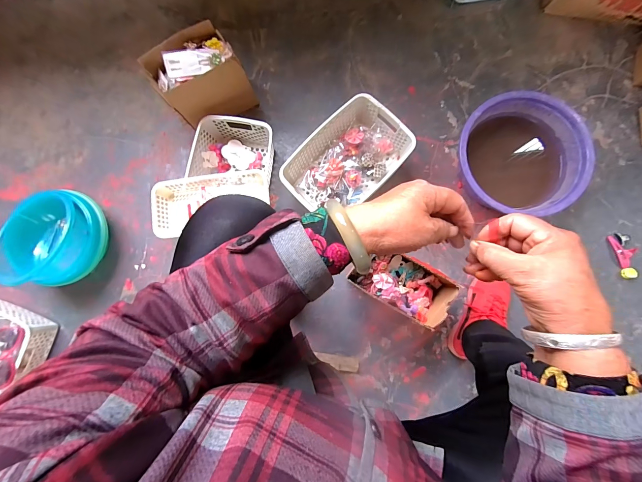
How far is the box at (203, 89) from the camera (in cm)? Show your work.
Edges: (189, 26), (239, 115)
Real size ~ 25.4 cm
Apparent size = sqrt((239 - 189)**2 + (115 - 26)**2) = 102 px
Focal length ~ 290 px
Depth = focal length * real size / apparent size = 290 * 25.4 / 102 = 72.2 cm
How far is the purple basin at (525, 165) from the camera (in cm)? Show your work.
Edges: (458, 152), (594, 152)
Real size ~ 33.6 cm
Apparent size = 594 - 458 = 136 px
Depth = focal length * real size / apparent size = 290 * 33.6 / 136 = 71.6 cm
